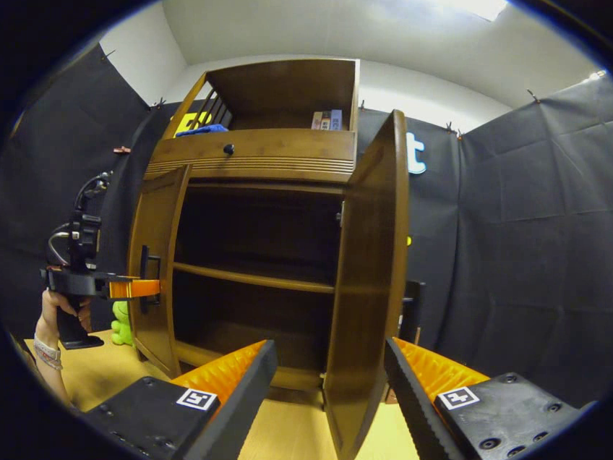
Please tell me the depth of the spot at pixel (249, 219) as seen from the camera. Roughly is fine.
Approx. 87 cm.
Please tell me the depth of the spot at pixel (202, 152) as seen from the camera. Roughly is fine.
Approx. 52 cm.
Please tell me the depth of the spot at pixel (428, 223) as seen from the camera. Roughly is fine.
Approx. 101 cm.
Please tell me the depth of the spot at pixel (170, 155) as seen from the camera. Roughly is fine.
Approx. 53 cm.
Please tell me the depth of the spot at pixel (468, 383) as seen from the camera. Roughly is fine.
Approx. 6 cm.
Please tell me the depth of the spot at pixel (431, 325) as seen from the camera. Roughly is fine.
Approx. 94 cm.
